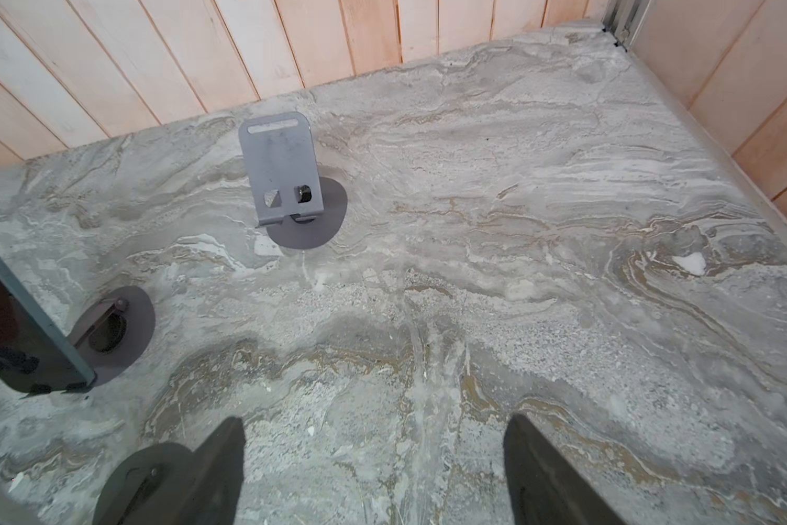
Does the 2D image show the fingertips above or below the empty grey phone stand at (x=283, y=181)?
Below.
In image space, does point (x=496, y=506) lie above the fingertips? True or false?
False.
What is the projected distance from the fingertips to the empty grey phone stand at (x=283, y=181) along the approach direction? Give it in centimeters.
22.2 cm.
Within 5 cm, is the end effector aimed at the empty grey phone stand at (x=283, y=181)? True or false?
False.
